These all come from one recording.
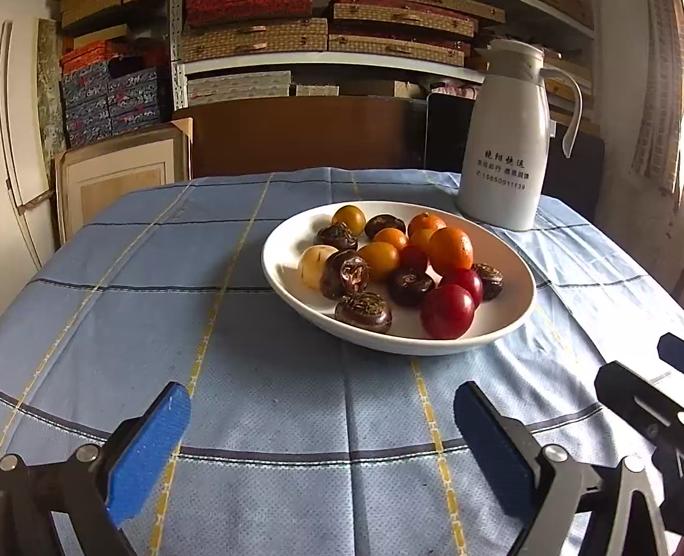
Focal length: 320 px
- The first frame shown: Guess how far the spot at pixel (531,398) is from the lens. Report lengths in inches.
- about 7.7 inches
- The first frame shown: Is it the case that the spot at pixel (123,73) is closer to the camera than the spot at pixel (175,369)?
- no
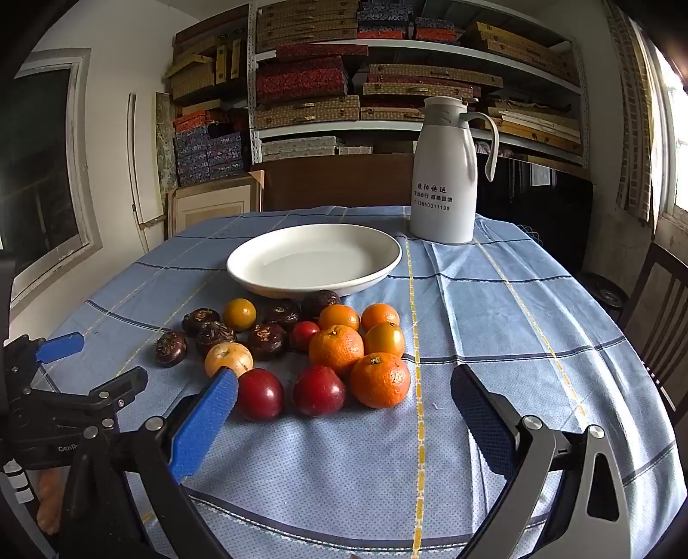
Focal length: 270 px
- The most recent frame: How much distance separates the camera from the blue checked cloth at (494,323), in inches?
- about 10.7 inches
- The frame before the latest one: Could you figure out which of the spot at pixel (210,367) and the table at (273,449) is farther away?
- the spot at pixel (210,367)
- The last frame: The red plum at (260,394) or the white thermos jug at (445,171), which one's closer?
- the red plum
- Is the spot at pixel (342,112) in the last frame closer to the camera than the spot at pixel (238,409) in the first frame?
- no
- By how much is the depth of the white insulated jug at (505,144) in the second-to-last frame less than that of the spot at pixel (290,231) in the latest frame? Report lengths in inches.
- 3.2 inches
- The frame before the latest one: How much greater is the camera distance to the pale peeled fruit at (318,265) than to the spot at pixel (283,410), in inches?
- about 3.0 inches
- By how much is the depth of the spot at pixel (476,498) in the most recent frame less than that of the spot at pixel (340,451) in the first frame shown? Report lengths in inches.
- 2.1 inches
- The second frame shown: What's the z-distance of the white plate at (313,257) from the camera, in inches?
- about 16.9 inches
